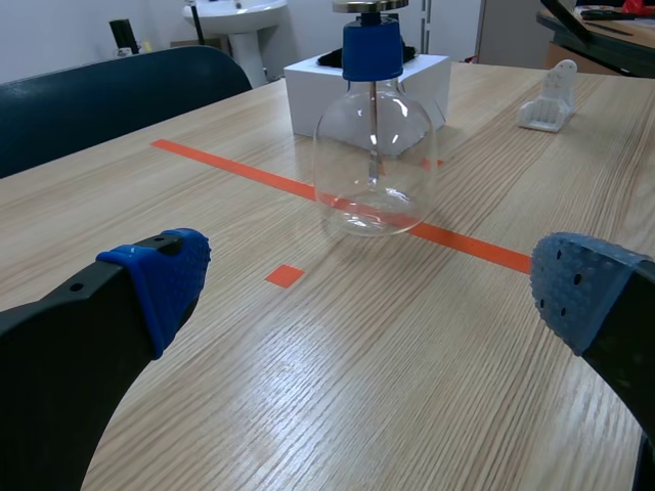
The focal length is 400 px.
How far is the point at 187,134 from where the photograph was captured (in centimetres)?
52.0

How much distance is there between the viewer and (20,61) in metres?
1.343

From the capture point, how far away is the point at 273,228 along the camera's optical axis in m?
0.325

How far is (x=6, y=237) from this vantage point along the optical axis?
0.339m

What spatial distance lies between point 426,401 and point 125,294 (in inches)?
6.12

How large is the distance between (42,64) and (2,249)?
1483mm

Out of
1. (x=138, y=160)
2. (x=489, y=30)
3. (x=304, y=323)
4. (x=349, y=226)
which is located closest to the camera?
(x=304, y=323)

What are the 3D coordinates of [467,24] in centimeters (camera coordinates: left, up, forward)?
(-86.5, 145.6, 253.3)

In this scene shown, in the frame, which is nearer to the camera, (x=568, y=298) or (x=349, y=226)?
(x=568, y=298)

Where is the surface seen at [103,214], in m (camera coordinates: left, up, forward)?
(0.206, 0.035, 0.362)

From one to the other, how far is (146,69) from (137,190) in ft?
0.972

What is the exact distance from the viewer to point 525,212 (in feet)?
1.057

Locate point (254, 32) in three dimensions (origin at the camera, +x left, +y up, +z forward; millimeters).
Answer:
(425, 1226, 2216)

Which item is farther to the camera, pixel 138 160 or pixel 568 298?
pixel 138 160

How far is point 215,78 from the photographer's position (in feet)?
2.143

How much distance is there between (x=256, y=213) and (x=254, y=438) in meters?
0.204

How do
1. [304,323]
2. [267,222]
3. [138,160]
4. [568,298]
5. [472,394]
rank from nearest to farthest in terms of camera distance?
[568,298] → [472,394] → [304,323] → [267,222] → [138,160]

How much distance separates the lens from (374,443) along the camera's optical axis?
17.8 cm

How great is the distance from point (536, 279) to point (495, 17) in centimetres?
316.3

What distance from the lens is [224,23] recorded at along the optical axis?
2074 mm

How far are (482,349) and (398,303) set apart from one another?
0.181ft

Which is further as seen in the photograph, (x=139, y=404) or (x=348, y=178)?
(x=348, y=178)

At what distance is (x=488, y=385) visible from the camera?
0.647 feet
